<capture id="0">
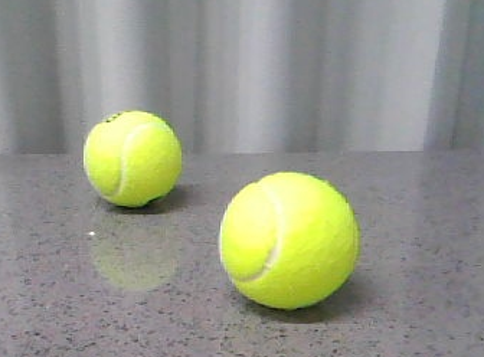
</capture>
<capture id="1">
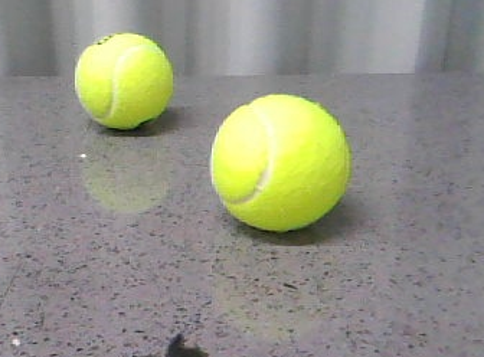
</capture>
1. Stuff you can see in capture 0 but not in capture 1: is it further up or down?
up
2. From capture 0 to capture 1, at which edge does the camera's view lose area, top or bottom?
top
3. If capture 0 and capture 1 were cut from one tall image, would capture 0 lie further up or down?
up
